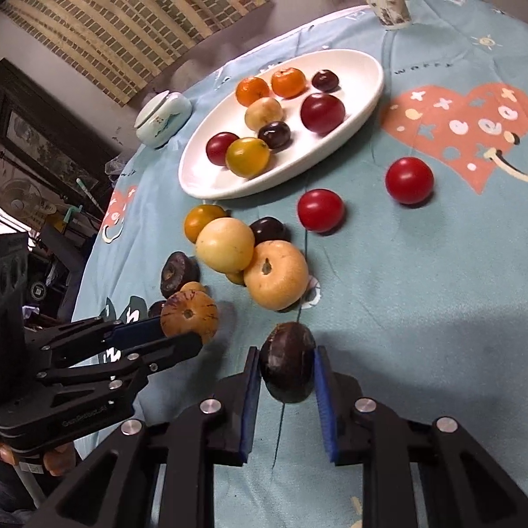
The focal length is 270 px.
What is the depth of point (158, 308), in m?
0.225
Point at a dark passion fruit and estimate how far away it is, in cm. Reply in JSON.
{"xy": [287, 368], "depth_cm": 11.1}
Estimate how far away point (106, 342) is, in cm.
16.0
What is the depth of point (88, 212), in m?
1.506
